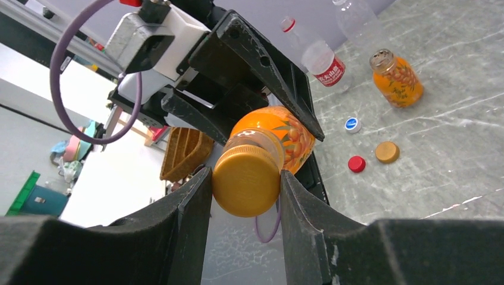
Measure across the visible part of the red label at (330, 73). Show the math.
Actual size ≈ 6.3 cm
Opposite edges: (321, 82), (342, 63)
Size in the image = √((342 − 321)² + (82 − 63)²) = 28 px
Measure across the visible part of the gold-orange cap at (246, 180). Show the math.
Actual size ≈ 3.8 cm
Opposite edges: (246, 145), (246, 217)
Size in the image = 217 − 145 = 72 px
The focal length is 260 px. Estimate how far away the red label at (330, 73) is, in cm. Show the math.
Distance from the camera = focal length × actual size / size in the image = 260 × 6.3 / 28 = 58.5 cm
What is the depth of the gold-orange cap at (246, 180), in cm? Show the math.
Distance from the camera = focal length × actual size / size in the image = 260 × 3.8 / 72 = 13.7 cm
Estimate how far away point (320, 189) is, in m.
0.541
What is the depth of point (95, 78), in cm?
315.3
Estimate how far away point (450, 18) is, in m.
0.504
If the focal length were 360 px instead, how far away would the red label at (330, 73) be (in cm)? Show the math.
Distance from the camera = focal length × actual size / size in the image = 360 × 6.3 / 28 = 81.0 cm
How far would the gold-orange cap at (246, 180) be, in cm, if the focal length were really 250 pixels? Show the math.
Distance from the camera = focal length × actual size / size in the image = 250 × 3.8 / 72 = 13.2 cm
